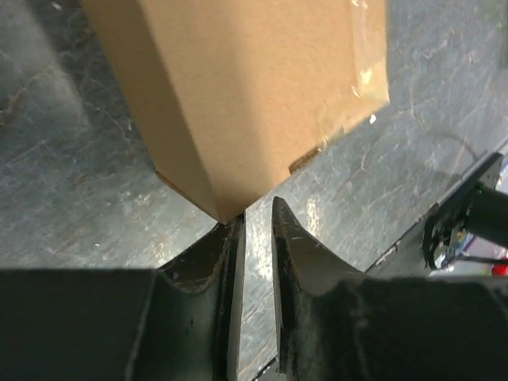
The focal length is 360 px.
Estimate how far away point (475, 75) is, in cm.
35.4
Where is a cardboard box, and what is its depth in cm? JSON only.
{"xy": [244, 47], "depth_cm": 9.7}
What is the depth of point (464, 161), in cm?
41.4
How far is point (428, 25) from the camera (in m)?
0.261
